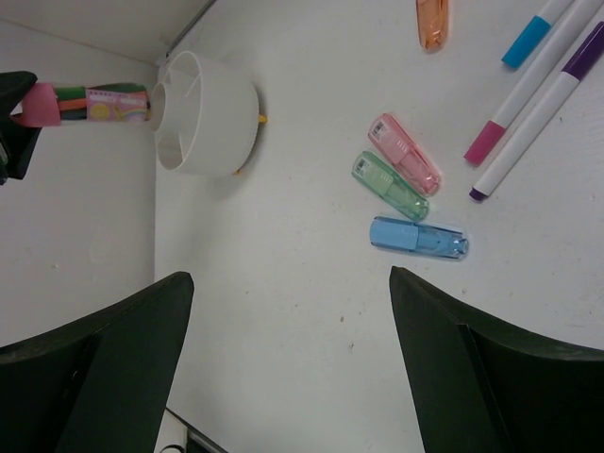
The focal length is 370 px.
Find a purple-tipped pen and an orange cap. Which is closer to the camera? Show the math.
Purple-tipped pen: at (540, 113), depth ≈ 23.5 cm
Orange cap: at (431, 19), depth ≈ 29.4 cm
Compare the depths: 23.5 < 29.4
Answer: purple-tipped pen
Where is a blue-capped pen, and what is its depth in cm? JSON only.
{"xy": [528, 38], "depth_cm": 24.1}
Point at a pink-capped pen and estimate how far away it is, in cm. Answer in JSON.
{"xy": [486, 142], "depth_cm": 25.9}
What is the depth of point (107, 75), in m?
0.79
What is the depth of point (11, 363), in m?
0.06
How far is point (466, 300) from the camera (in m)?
0.27
